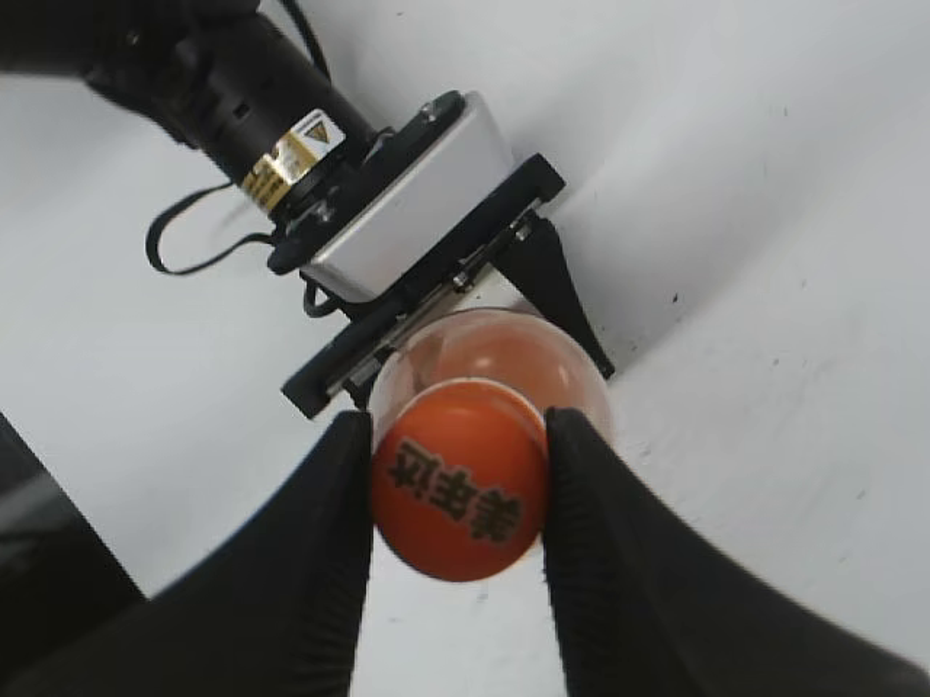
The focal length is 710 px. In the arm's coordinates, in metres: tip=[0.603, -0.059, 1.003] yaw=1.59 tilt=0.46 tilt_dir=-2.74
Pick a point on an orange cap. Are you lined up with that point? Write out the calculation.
Orange cap: at (459, 472)
Going straight down, the gripper lands at: (461, 471)
Offset right in the picture ~ 0.002 m
Offset up in the picture ~ 0.003 m
Picture right, in the arm's axes = (cos(yaw), sin(yaw)) = (cos(1.59), sin(1.59)) = (-0.019, 1.000)
Picture up, in the arm's axes = (-sin(yaw), cos(yaw)) = (-1.000, -0.019)
Move = offset right * picture right + offset up * picture up = 0.002 * (-0.019, 1.000) + 0.003 * (-1.000, -0.019) = (-0.003, 0.002) m
Goal = tip + move = (0.603, -0.059) + (-0.003, 0.002) = (0.600, -0.057) m
Length of the move = sqrt((-0.003)**2 + 0.002**2) = 0.004 m
Lined up (within 0.02 m)? 0.004 < 0.02, so yes
